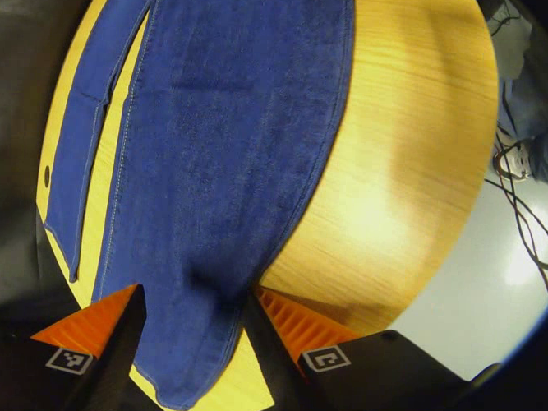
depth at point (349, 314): 11.8 cm
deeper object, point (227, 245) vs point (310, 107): point (227, 245)
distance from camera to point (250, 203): 14.2 cm
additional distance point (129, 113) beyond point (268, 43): 7.3 cm
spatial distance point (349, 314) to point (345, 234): 4.6 cm
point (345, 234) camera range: 11.9 cm
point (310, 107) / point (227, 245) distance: 9.8 cm
